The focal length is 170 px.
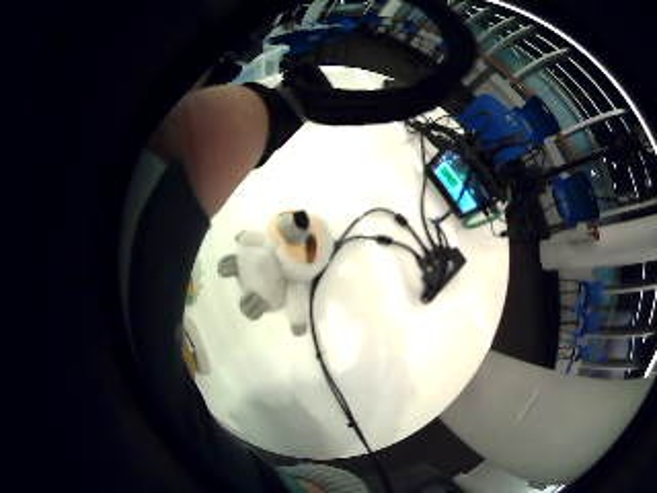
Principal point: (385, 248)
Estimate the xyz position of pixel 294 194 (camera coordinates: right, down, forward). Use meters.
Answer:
(-0.145, -0.087, 0.236)

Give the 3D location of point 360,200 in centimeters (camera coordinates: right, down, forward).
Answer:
(-4.0, -7.7, 26.1)

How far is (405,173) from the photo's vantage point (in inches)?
11.30

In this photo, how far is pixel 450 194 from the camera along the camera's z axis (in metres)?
0.276

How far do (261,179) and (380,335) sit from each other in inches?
13.05

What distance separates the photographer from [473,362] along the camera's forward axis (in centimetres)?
28.8

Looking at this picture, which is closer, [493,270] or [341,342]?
[341,342]

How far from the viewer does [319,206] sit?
0.244m

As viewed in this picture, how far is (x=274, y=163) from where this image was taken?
229mm

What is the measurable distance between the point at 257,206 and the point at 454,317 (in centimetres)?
39.9

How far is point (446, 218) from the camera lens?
0.299 metres

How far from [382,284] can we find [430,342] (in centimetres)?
14.2

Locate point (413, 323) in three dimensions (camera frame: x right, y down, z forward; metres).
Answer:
(0.048, 0.126, 0.263)

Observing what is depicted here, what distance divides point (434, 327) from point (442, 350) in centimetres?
5.8

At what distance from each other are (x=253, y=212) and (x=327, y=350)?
0.828 feet

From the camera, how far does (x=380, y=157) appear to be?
0.913 ft

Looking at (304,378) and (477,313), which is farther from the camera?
(477,313)

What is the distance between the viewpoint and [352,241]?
0.252 meters

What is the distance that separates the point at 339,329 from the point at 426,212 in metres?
0.242

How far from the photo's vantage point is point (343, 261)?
9.68 inches
